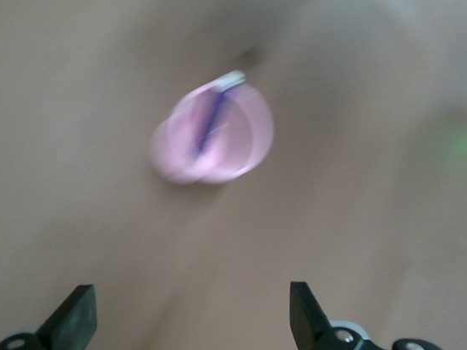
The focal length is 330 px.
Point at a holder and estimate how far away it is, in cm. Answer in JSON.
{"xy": [233, 141], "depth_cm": 40.4}
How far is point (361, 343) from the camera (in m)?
0.100
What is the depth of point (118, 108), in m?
0.363
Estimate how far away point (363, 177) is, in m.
0.494
